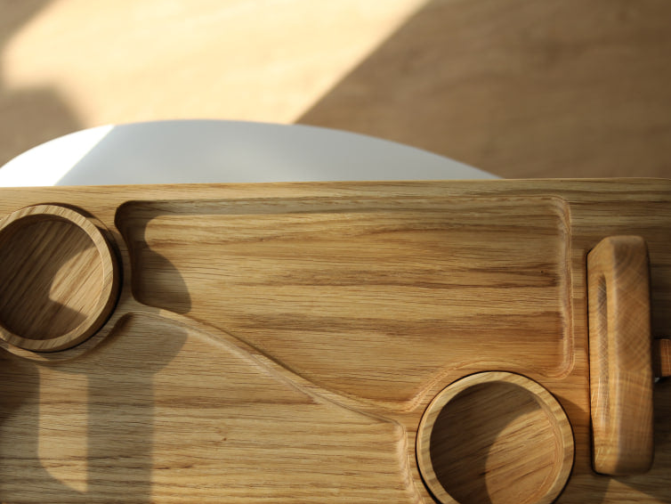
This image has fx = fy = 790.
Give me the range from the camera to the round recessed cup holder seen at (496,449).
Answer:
42.1 cm
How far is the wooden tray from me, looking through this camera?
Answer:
43.7 cm
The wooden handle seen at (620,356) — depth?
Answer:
39.2 cm
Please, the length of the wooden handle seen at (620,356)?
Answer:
11.7 cm
